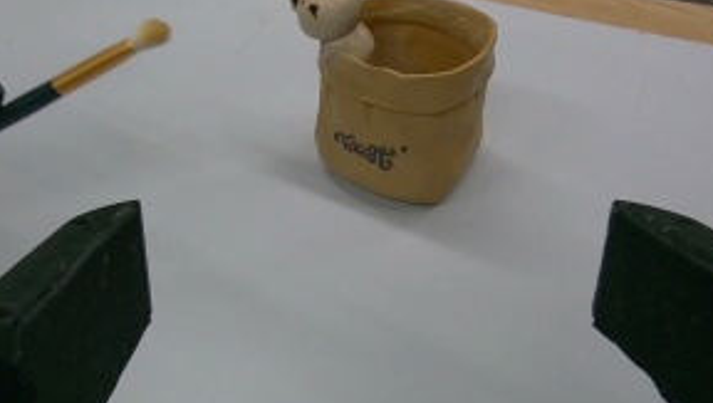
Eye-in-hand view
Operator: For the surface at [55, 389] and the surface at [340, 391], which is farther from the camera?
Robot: The surface at [340, 391]
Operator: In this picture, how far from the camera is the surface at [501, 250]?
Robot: Around 24 cm
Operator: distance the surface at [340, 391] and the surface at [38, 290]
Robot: Around 16 cm
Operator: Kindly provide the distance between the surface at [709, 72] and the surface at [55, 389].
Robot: Around 37 cm
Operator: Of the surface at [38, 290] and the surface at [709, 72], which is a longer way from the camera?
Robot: The surface at [709, 72]
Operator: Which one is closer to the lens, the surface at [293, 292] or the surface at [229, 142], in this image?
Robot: The surface at [293, 292]
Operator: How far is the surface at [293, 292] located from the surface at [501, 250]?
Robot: Around 9 cm
